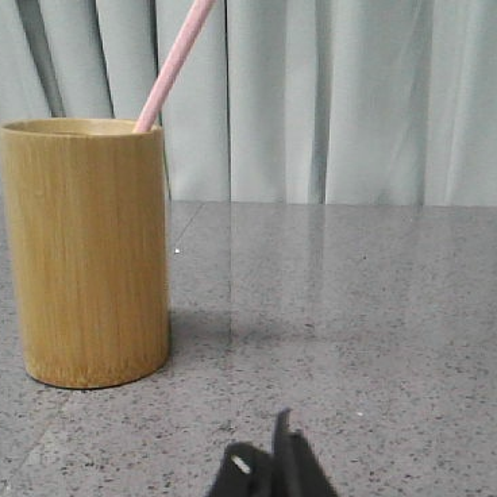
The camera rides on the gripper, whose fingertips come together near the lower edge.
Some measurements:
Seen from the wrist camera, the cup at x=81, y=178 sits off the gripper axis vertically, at 0.02 m up.
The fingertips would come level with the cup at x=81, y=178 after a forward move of 0.21 m.
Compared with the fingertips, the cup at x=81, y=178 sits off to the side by 0.09 m left.
